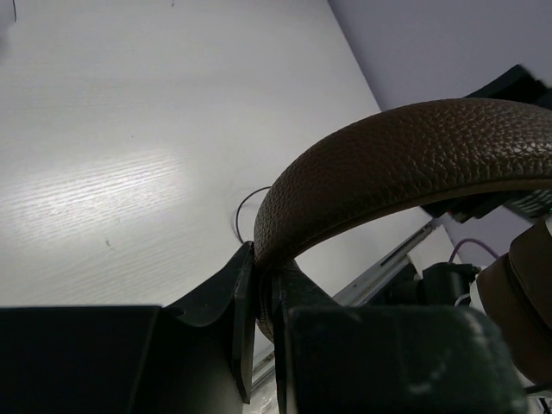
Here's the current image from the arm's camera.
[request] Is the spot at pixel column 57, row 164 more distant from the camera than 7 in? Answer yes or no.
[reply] Yes
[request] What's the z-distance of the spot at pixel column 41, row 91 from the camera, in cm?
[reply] 35.6 cm
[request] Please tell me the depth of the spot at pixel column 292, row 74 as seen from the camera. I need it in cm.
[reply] 63.6 cm
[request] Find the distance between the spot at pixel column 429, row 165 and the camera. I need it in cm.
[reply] 8.3 cm
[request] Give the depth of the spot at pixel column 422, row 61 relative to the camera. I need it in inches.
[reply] 28.4 in
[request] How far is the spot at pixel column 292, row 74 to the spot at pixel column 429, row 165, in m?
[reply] 0.606 m
